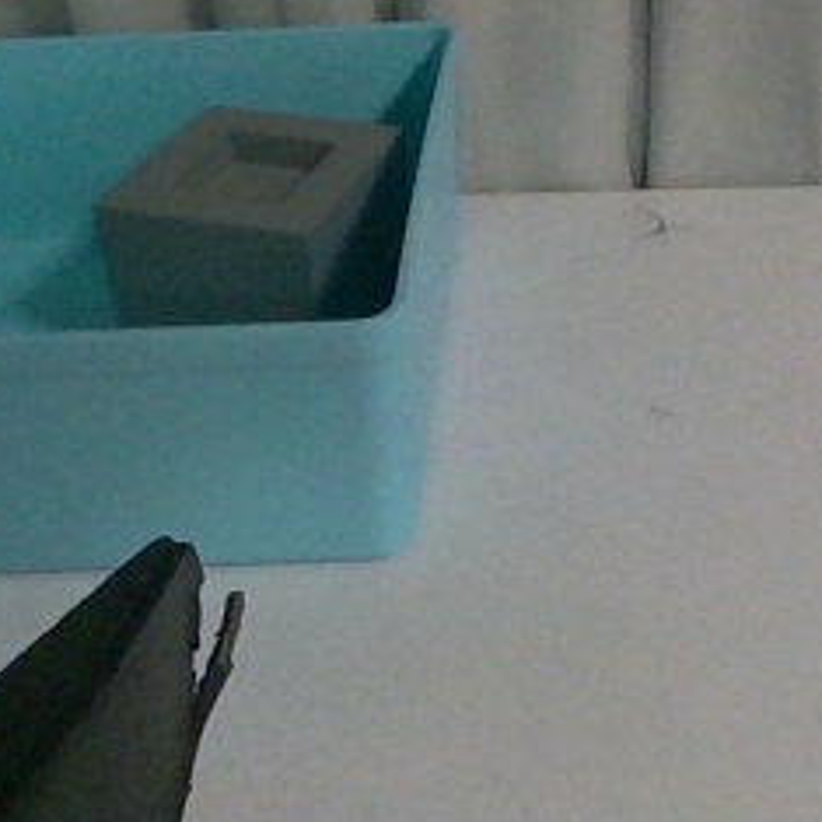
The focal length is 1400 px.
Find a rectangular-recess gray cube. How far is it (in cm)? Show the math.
Pixel: (232, 229)
Endpoints: (99, 216), (362, 216)
Size in the image = 362 − 99 = 263 px
Real size ≈ 9.7 cm
Distance = focal length × real size / size in the image = 1400 × 9.7 / 263 = 51.6 cm
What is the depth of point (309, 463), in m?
0.45
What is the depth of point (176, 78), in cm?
62.3
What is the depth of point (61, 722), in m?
0.08
